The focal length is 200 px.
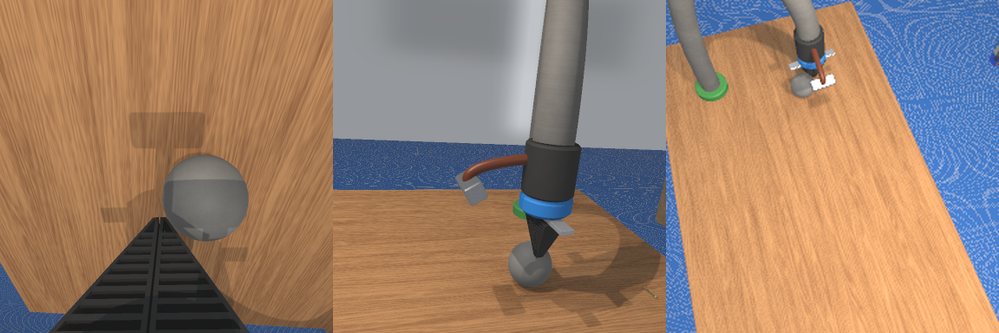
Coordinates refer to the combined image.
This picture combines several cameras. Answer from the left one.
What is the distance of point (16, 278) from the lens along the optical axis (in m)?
0.286

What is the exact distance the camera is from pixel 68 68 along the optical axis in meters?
0.145

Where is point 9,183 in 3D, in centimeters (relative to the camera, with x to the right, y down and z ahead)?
(-15.5, 1.6, 20.0)

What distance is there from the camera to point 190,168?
0.136m

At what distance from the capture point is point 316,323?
31.8 centimetres

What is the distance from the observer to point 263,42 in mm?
130

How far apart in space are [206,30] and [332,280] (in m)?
0.341

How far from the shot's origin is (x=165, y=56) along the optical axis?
13.8cm

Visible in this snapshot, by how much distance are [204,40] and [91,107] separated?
0.097 metres

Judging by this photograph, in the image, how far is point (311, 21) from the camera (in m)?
0.123

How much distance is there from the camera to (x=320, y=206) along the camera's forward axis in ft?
0.648

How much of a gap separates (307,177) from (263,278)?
0.537 ft

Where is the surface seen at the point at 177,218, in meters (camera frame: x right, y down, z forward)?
(0.008, 0.035, 0.134)

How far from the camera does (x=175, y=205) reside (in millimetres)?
132

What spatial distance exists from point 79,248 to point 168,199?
173 millimetres

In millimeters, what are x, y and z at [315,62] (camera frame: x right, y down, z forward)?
(105, -73, 135)

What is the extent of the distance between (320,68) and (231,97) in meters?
0.063
